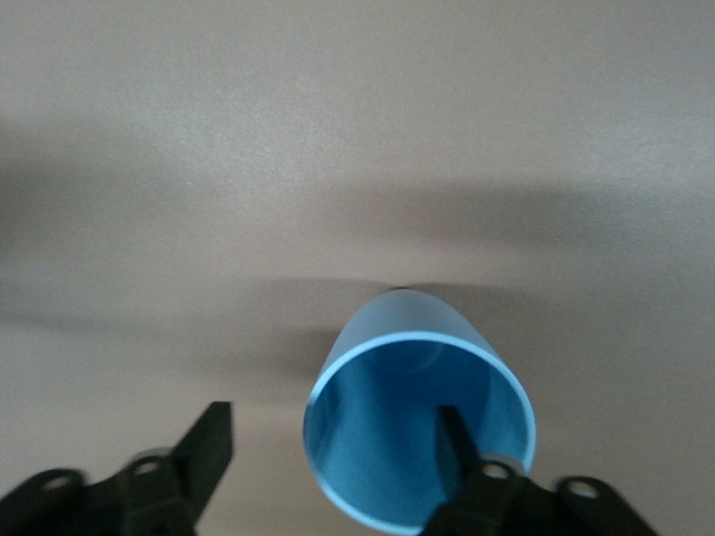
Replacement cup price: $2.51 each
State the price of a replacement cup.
$2.51 each
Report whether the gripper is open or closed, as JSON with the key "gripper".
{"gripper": "open"}
Tell me the distance from the camera to the surface at (585, 48). A rough figure will do.
Around 21 cm.
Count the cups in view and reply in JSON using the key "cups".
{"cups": 1}
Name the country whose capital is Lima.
Peru
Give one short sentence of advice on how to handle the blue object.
Grip it gently by its wall so it isn't squashed or knocked over.
